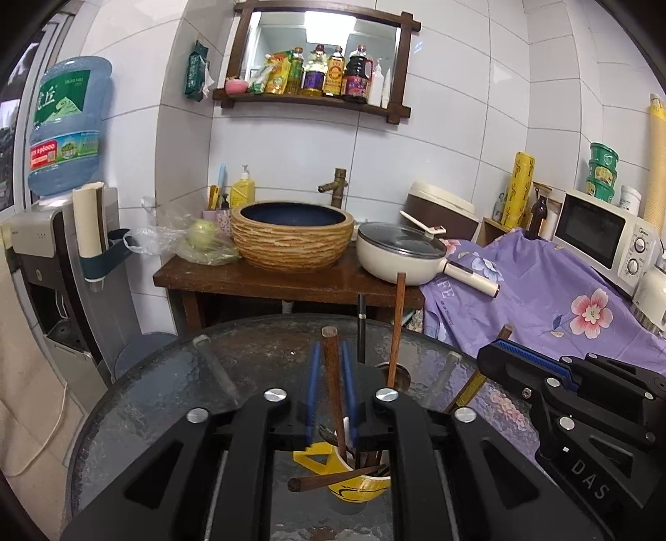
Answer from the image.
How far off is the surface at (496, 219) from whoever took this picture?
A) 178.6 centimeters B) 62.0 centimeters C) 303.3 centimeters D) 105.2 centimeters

D

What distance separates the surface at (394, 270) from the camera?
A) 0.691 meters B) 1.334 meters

A

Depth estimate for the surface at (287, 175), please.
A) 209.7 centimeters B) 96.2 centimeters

B

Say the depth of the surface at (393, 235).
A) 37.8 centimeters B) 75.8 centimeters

B

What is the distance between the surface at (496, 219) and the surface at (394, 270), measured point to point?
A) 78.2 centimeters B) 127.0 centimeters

A

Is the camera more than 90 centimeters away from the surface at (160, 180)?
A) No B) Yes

A

